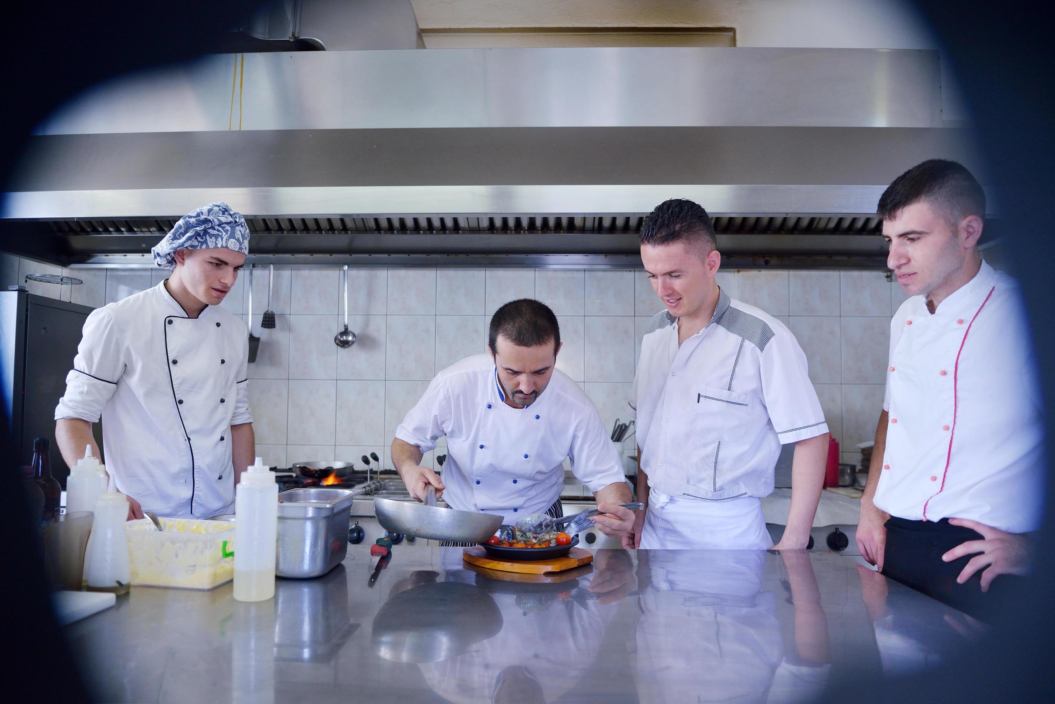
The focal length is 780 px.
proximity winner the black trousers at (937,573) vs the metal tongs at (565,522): the black trousers
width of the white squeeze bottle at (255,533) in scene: 7 cm
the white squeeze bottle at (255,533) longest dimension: 22 cm
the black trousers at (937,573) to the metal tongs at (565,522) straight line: 65 cm
